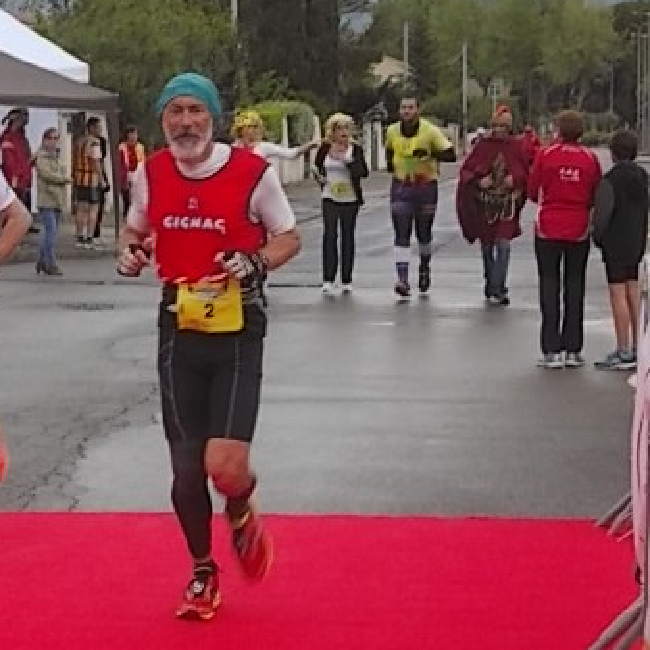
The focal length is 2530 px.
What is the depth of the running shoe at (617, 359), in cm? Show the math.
Edges: (595, 362), (635, 365)
Real size across the view ≈ 26.1 cm
Apparent size = sqrt((635 - 595)^2 + (365 - 362)^2) = 40 px
Depth = focal length * real size / apparent size = 2530 * 26.1 / 40 = 1650.8 cm
